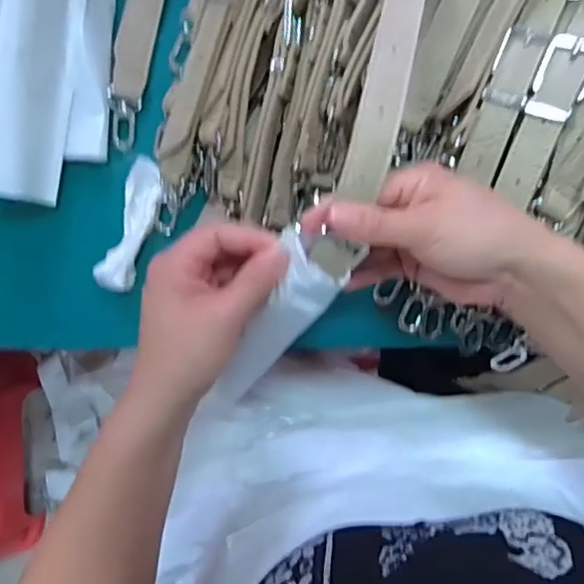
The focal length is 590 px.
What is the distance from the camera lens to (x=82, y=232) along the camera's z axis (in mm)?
451

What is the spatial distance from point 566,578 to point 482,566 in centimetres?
3.7

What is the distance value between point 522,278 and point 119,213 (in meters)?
0.292

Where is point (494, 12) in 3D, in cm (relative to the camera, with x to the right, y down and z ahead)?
(13.4, -18.5, 39.2)

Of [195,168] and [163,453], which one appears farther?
[195,168]

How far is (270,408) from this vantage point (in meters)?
0.525

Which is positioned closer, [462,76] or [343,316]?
[462,76]

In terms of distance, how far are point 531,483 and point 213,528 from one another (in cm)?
25.0

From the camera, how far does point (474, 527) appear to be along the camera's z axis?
0.312 meters

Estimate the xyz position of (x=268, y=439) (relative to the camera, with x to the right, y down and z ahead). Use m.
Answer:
(-0.019, 0.121, 0.485)

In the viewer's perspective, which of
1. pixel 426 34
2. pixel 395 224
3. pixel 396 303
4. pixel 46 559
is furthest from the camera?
pixel 396 303

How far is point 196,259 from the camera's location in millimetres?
334

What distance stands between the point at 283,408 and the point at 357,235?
24.8 cm

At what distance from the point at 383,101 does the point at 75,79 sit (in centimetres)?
23.9

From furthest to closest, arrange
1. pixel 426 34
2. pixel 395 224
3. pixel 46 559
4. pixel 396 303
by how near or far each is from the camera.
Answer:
1. pixel 396 303
2. pixel 426 34
3. pixel 46 559
4. pixel 395 224

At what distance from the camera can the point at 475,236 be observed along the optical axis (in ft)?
1.022

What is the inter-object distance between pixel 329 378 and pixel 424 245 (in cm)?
26.0

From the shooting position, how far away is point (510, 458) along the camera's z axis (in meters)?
0.443

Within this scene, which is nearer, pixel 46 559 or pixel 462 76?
pixel 46 559

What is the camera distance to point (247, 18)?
39.5 cm

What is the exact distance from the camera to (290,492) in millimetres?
447

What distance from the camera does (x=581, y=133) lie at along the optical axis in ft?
1.214

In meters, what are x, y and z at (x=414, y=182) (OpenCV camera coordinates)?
(0.068, -0.061, 0.330)
